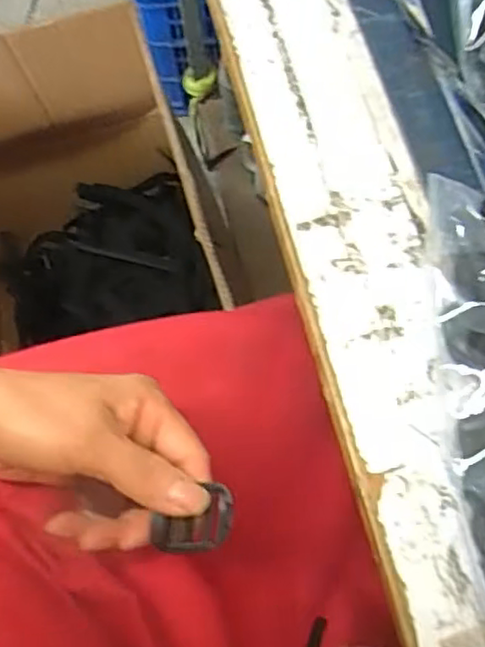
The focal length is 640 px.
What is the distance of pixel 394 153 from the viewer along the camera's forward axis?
0.41 m

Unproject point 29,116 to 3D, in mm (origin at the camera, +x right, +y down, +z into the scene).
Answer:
(-260, -255, 821)

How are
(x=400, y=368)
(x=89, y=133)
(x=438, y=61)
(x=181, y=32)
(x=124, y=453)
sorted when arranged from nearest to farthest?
(x=124, y=453), (x=400, y=368), (x=438, y=61), (x=89, y=133), (x=181, y=32)

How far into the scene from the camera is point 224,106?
1.11 meters

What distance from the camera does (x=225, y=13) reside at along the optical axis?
1.480 ft

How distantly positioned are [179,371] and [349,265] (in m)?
0.13

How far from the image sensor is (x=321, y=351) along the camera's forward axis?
1.186 ft

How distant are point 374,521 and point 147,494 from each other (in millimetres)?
116

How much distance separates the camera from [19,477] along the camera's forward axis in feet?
1.08

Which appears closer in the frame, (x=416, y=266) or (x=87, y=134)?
(x=416, y=266)

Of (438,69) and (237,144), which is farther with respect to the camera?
(237,144)

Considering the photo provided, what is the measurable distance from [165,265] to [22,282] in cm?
23.4

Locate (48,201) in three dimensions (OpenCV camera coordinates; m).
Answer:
(-0.308, -0.196, 1.067)

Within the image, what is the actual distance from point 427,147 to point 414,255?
3.07 inches

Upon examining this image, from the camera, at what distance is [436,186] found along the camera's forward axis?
0.33m

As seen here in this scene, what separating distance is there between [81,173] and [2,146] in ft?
0.40

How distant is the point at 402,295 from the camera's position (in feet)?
1.21

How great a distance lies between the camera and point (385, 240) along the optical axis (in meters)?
0.38

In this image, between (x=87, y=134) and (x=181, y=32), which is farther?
(x=181, y=32)

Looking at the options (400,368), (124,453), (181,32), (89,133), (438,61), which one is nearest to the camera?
(124,453)

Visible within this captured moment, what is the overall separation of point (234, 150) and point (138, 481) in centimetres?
85.3

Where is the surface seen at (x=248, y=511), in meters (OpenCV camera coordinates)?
(0.005, 0.123, 0.423)

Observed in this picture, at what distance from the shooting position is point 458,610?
0.995 ft
